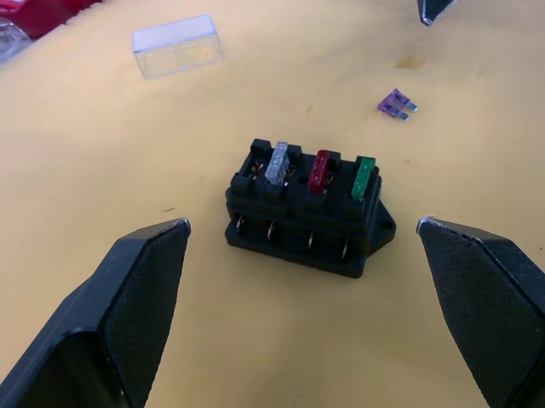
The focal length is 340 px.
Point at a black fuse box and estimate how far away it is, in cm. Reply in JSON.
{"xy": [328, 231], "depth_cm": 13.2}
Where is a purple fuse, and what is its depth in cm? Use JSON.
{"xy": [396, 101], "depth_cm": 20.9}
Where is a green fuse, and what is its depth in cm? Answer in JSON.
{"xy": [368, 163], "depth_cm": 13.1}
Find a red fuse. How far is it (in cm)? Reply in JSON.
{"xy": [317, 180], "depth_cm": 12.9}
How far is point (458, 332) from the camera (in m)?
0.080
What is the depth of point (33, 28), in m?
0.337
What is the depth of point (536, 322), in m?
0.058
